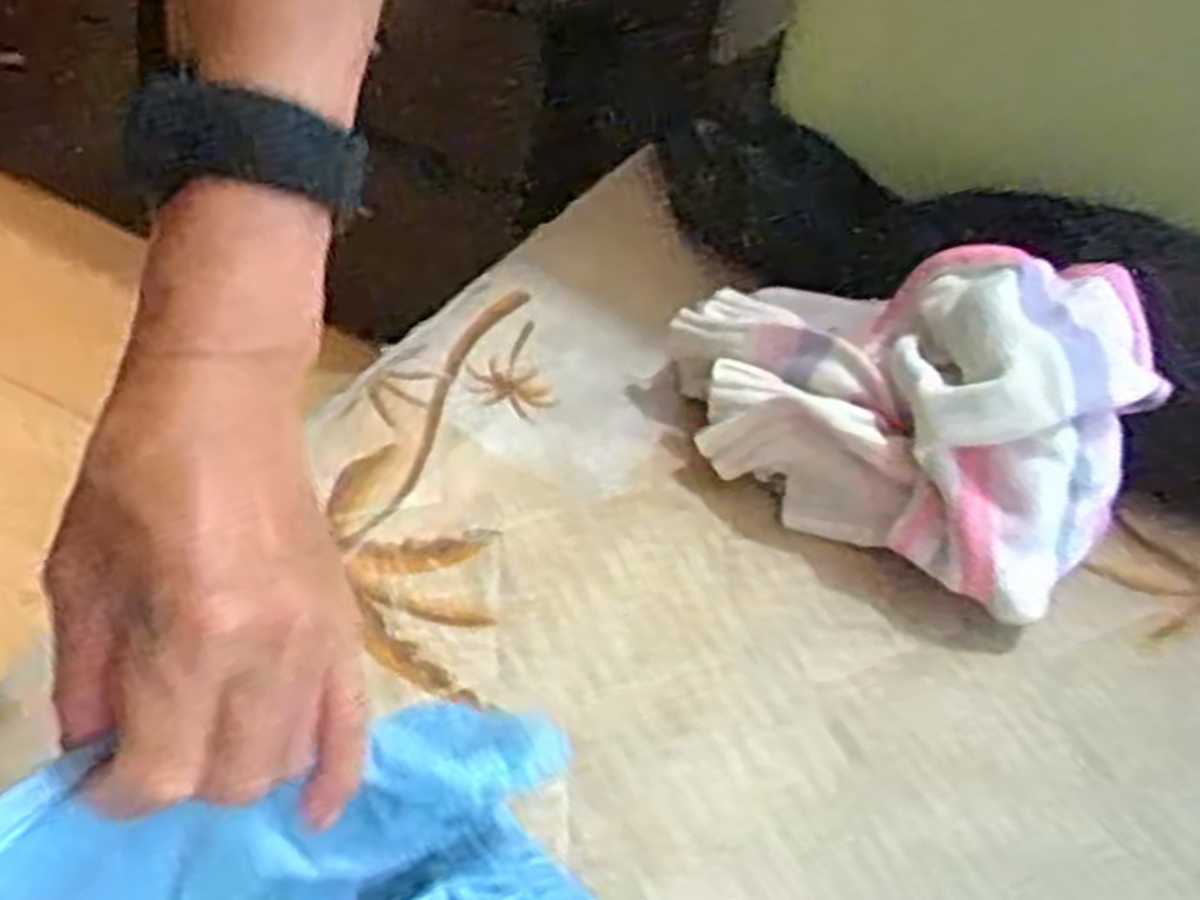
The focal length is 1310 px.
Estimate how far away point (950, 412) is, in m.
0.579
